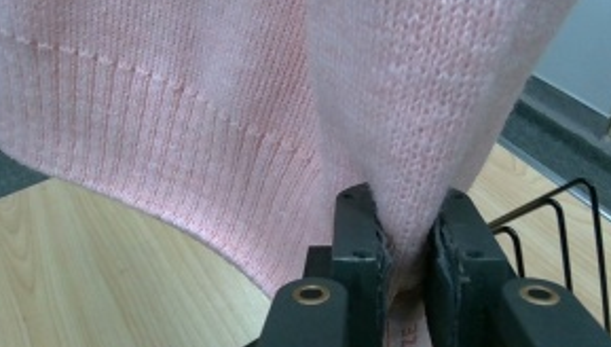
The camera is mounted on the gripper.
[request] Measured from the camera, is the surface at [516, 134] farther than the surface at [288, 210]?
A: No
B: Yes
[reply] B
[request] Please compute the straight-line distance between the surface at [328, 174] and the surface at [402, 185].
A: 1.7 inches
B: 3.0 inches
C: 5.5 inches
D: 9.9 inches
[reply] A
[request] camera to the surface at [527, 104] distance pls
A: 5.8 inches
B: 57.7 inches
C: 26.8 inches
D: 12.4 inches
[reply] B
[request] Which one is deeper in the image, the surface at [191, 170] or the surface at [328, 174]?
A: the surface at [328, 174]
B: the surface at [191, 170]
[reply] B
[request] Find the depth of the surface at [252, 45].
A: 5.1 inches
B: 3.0 inches
C: 8.7 inches
[reply] A
